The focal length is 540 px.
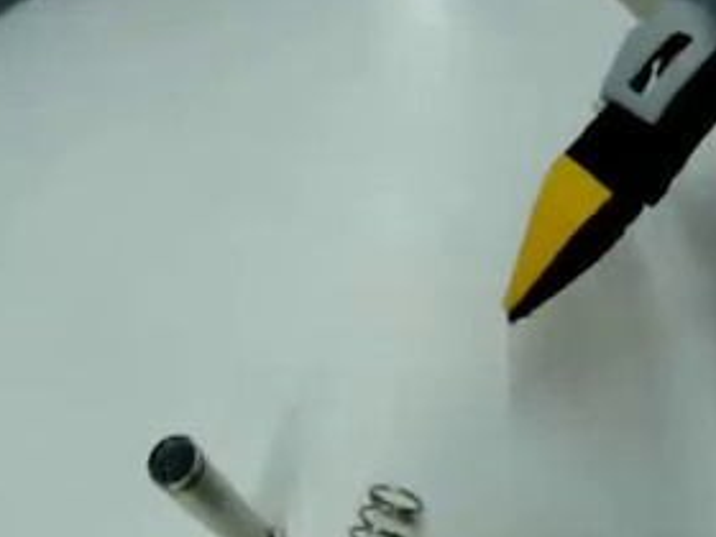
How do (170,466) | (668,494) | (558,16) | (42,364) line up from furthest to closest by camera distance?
1. (558,16)
2. (42,364)
3. (668,494)
4. (170,466)

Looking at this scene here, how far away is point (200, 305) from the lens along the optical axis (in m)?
0.21

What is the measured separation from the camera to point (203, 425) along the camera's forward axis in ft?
0.55

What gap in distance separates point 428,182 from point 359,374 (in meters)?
0.11

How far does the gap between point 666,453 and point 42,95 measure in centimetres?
53.4

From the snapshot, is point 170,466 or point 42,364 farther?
point 42,364

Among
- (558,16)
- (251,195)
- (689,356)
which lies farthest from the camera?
(558,16)

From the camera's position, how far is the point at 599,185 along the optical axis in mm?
137

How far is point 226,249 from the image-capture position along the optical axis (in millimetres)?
228

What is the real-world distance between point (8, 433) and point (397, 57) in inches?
12.46

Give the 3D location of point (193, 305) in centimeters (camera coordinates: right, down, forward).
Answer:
(-6.5, 1.3, 20.7)

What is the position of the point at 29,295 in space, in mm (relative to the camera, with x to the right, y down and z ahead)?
(-158, 8, 227)

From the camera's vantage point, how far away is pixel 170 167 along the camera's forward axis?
11.21 inches

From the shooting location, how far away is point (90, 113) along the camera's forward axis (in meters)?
0.37

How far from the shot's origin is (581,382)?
6.39 inches

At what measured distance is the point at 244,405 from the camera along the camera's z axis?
17.1cm

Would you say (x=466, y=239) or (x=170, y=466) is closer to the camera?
(x=170, y=466)

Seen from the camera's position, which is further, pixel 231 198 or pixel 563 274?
pixel 231 198

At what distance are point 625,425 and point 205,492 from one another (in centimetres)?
12.6

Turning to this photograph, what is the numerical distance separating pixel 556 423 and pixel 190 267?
156 mm

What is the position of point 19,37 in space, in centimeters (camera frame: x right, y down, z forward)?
(-53.6, -39.5, 69.5)

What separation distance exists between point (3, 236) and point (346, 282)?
0.21 m

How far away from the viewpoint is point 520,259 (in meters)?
0.15
